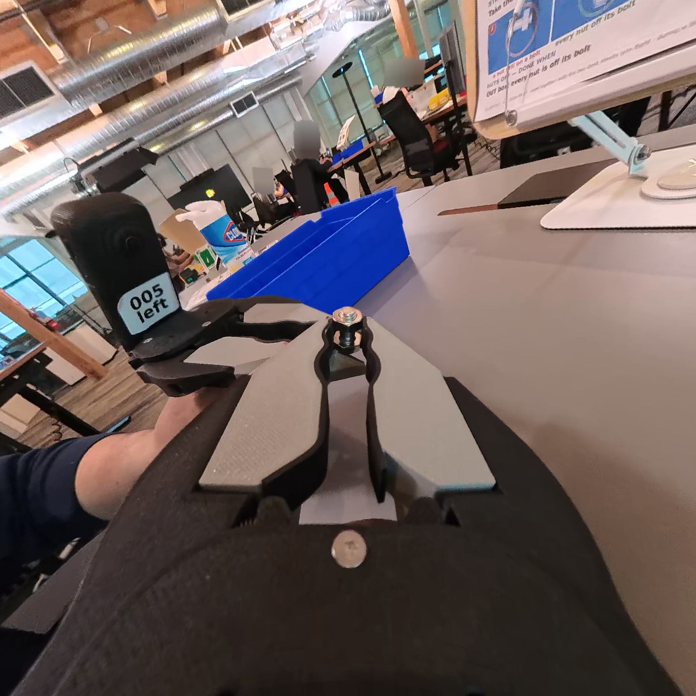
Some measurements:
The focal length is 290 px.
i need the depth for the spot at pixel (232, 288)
around 51.4 centimeters
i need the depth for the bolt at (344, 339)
around 13.7 centimeters
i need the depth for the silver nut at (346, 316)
around 13.4 centimeters
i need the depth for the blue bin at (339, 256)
around 38.6 centimeters
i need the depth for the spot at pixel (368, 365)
around 11.2 centimeters
